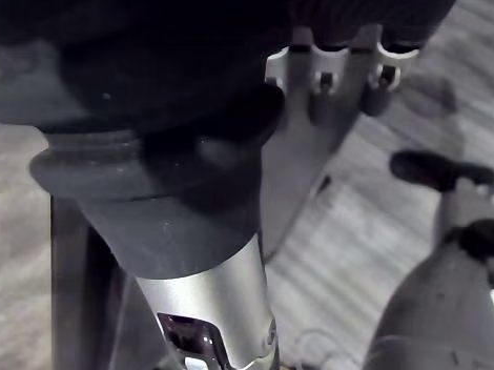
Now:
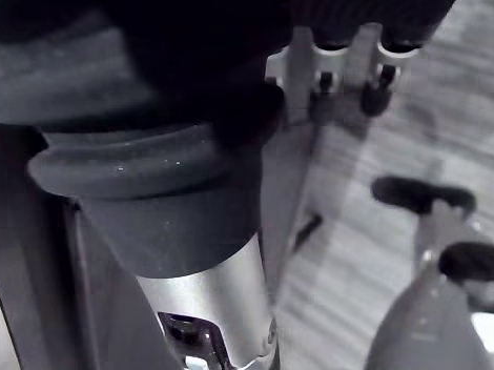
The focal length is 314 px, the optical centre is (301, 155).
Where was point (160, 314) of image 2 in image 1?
on the gripper
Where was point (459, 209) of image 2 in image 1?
[485, 187]
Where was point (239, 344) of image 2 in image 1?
on the gripper
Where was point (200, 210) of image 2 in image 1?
on the gripper
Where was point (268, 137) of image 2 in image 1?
on the gripper
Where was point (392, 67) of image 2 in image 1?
on the gripper
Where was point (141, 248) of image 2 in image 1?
on the gripper
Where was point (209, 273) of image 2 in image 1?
on the gripper
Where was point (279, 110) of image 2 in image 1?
on the gripper
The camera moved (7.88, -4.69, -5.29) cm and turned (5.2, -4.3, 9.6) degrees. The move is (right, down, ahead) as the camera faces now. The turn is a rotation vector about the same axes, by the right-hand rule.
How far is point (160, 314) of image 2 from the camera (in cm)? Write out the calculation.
Same point in image 1: it moves with the camera, so can't triangulate
Depth by eye ≈ 7.2 cm
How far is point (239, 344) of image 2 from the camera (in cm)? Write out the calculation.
Same point in image 1: it moves with the camera, so can't triangulate
Depth by eye ≈ 7.6 cm
